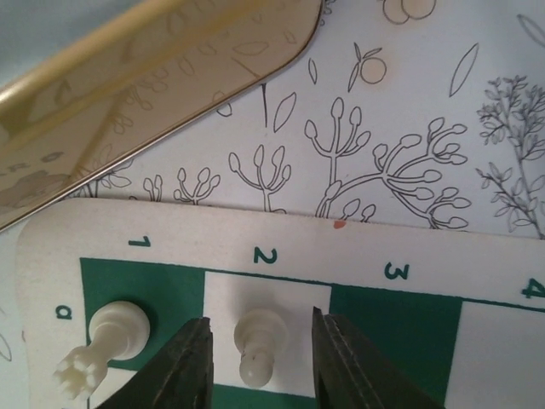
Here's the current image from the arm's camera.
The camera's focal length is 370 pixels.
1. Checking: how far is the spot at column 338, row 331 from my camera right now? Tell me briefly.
In camera coordinates, the spot at column 338, row 331 has a depth of 8.3 cm.
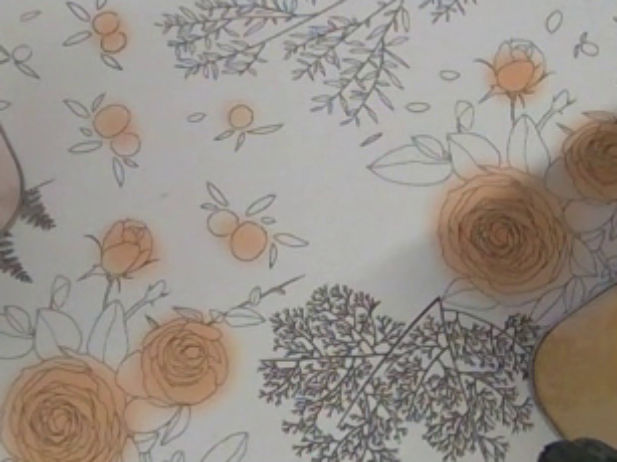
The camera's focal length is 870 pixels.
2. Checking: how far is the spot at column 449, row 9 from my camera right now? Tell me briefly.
In camera coordinates, the spot at column 449, row 9 has a depth of 30.6 cm.
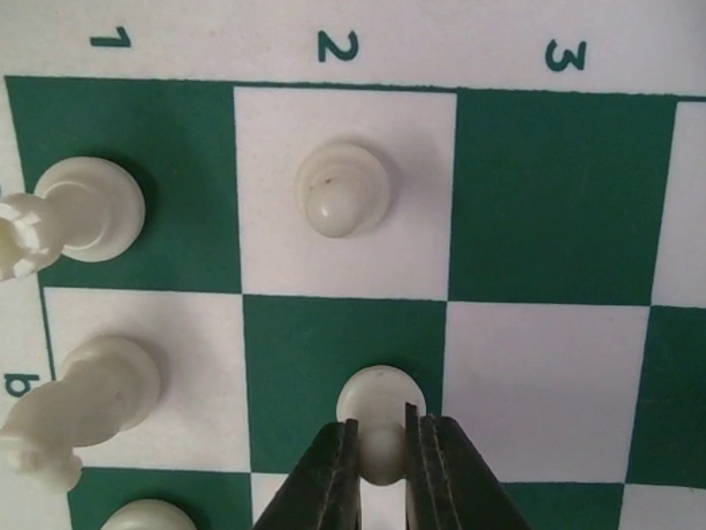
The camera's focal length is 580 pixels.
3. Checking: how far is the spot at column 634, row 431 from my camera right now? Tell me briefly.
In camera coordinates, the spot at column 634, row 431 has a depth of 10.9 cm.
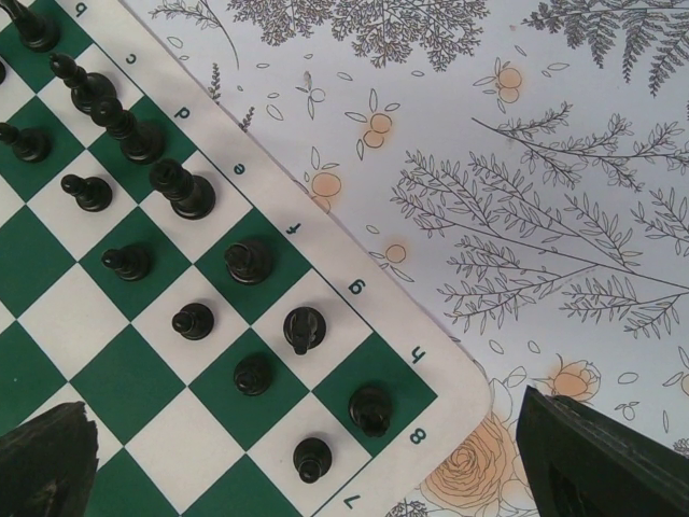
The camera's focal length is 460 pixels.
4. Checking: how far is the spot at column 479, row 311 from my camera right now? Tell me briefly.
In camera coordinates, the spot at column 479, row 311 has a depth of 20.0 cm.
